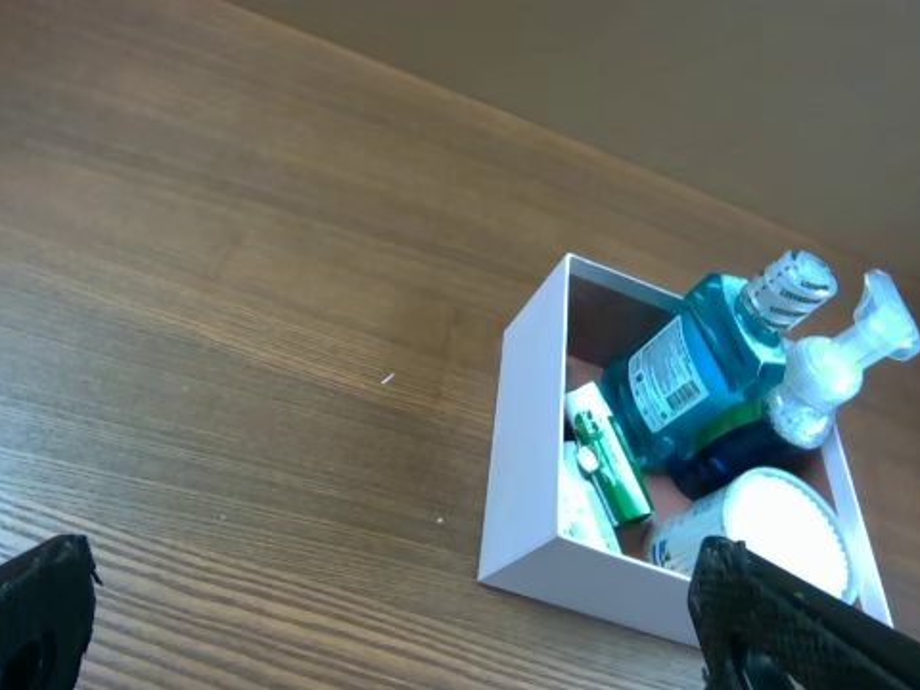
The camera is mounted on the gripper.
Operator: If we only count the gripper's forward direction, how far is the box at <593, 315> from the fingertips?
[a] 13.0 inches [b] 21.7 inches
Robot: [a]
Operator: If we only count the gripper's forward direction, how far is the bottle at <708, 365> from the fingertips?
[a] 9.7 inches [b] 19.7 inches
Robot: [a]
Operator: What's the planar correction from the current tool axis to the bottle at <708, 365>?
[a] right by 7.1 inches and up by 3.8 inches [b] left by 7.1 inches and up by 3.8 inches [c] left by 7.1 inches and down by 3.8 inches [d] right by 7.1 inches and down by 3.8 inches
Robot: [d]
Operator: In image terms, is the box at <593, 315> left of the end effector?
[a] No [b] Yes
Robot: [a]
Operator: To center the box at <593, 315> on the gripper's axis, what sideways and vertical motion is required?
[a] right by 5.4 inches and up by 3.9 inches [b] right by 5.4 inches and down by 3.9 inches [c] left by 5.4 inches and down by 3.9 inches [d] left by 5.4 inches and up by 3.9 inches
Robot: [b]
